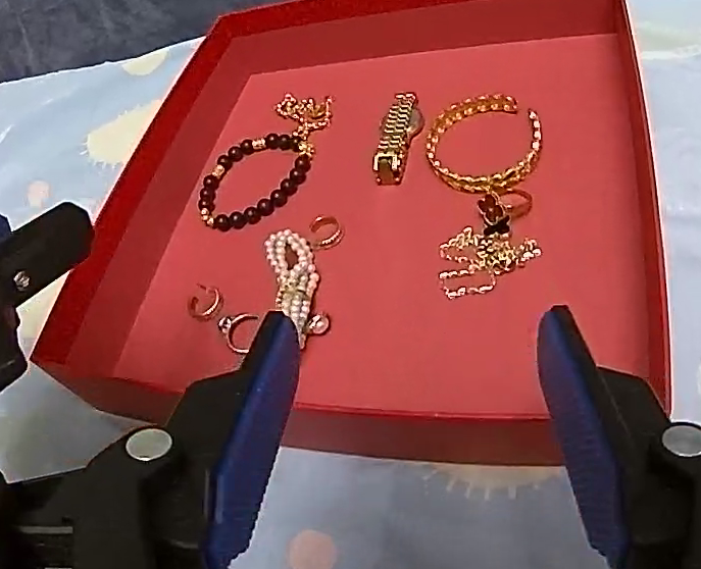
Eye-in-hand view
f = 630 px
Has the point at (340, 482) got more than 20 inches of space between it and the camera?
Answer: no
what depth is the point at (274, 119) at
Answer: about 14.0 inches
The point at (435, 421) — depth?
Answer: about 6.9 inches
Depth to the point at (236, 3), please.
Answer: about 33.8 inches
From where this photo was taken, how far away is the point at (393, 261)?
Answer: about 10.7 inches
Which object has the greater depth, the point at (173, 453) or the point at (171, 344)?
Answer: the point at (171, 344)
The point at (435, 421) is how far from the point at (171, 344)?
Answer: about 6.0 inches
